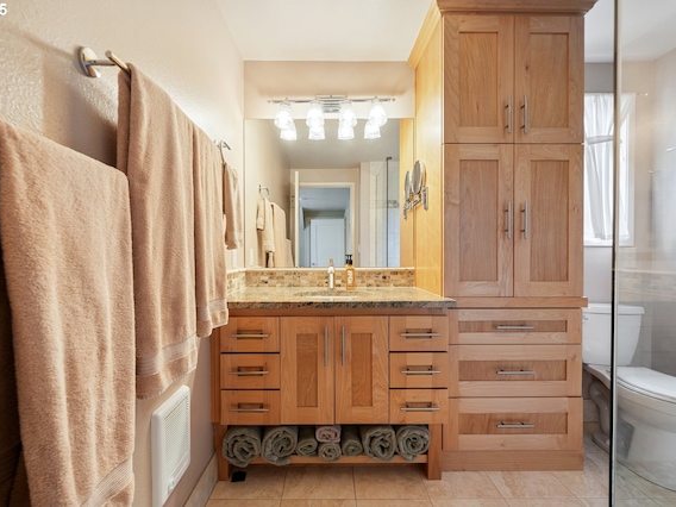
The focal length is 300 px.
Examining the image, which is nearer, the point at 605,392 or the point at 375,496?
the point at 375,496

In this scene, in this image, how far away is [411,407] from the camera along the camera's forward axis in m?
1.43

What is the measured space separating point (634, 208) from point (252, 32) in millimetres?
2208

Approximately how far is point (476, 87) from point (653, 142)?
0.81 meters

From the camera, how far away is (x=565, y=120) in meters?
1.58

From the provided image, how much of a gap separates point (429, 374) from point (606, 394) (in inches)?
50.2

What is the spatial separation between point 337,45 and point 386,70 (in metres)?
0.37

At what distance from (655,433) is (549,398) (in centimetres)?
43

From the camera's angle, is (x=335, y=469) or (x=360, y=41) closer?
(x=335, y=469)

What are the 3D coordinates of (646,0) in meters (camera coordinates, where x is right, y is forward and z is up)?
(1.28, 1.27, 1.05)

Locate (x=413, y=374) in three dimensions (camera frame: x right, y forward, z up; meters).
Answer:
(0.35, 1.43, -0.57)

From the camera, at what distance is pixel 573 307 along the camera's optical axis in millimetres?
1582

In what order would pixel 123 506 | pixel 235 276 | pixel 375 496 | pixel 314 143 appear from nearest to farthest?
1. pixel 123 506
2. pixel 375 496
3. pixel 235 276
4. pixel 314 143

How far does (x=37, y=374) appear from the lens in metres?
0.41

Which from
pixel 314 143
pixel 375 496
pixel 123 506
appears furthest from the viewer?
pixel 314 143

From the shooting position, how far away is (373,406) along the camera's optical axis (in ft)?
4.67

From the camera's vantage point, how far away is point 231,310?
1.41m

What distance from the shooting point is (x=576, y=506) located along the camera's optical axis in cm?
139

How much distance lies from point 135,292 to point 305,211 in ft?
4.78

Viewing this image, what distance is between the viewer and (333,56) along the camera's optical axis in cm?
201

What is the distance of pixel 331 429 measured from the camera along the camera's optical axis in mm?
1451

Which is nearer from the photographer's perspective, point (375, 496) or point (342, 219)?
point (375, 496)

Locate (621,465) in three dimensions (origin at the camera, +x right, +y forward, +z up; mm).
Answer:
(1189, 1290, -890)
